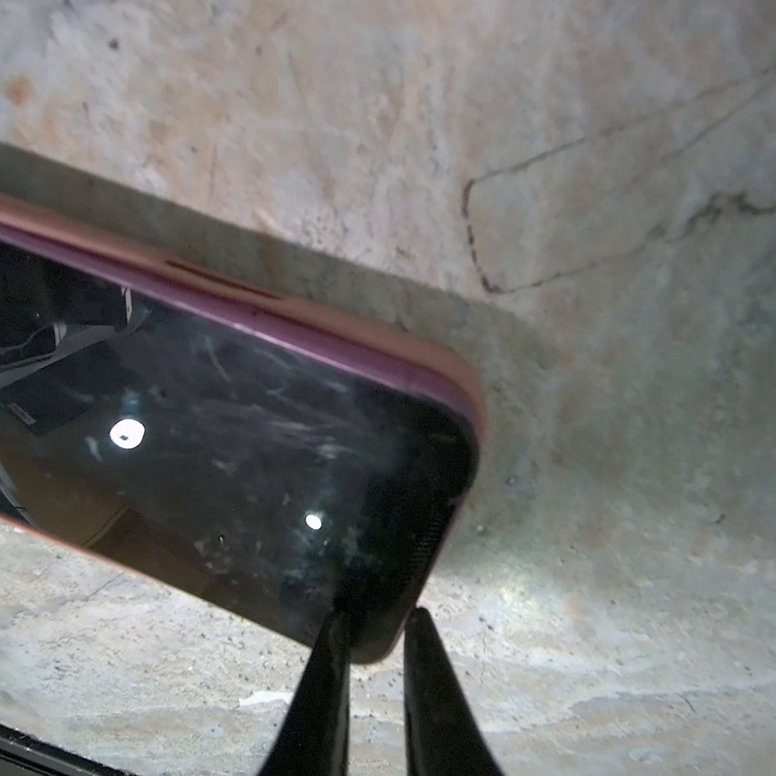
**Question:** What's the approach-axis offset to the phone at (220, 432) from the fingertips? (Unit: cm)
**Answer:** 0.6

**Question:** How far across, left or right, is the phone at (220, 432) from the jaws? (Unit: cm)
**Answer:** 2.7 left

